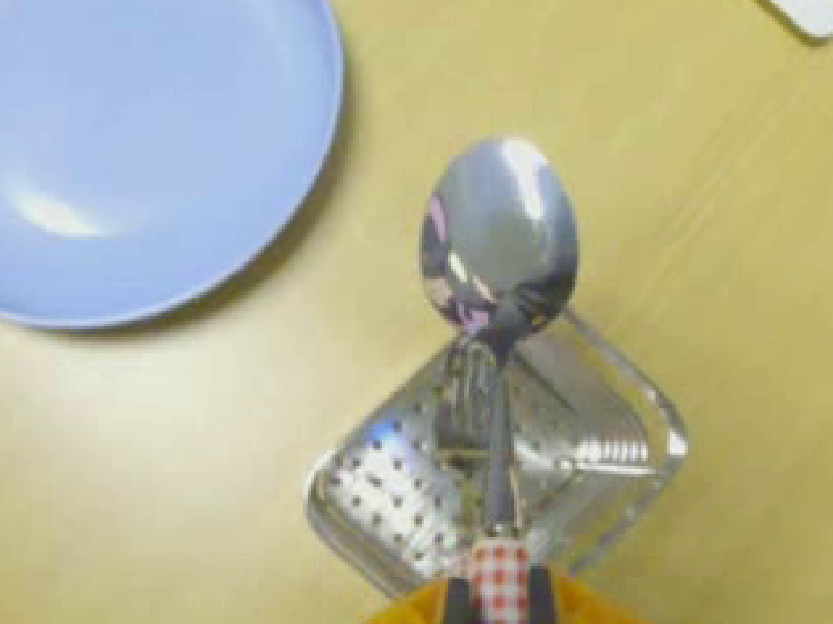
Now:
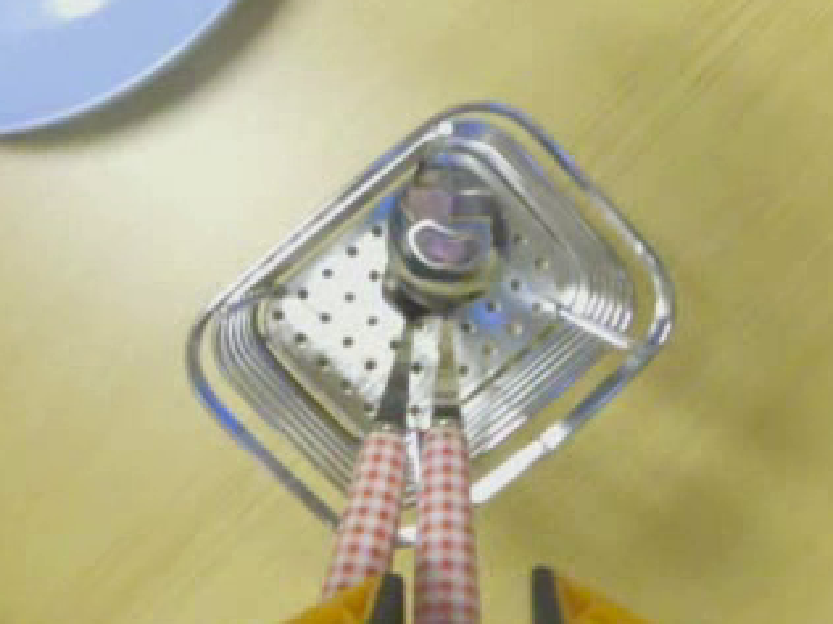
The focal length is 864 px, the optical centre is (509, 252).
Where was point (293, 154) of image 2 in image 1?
[339, 350]
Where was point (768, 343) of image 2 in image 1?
[752, 478]
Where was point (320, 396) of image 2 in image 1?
[376, 550]
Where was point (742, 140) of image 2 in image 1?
[712, 311]
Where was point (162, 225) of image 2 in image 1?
[226, 407]
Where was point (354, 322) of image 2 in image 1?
[402, 484]
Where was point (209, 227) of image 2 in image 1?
[267, 415]
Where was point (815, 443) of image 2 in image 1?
[803, 559]
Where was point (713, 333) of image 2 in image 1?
[708, 470]
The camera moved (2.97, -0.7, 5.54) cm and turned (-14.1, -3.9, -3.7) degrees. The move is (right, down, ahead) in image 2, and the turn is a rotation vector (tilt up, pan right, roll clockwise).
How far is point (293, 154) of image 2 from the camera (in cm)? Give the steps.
In image 1: (339, 350)
Lens distortion: too large to triangulate
Estimated depth ≈ 29.1 cm
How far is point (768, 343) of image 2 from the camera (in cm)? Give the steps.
In image 1: (752, 478)
Lens distortion: too large to triangulate
Estimated depth ≈ 31.0 cm
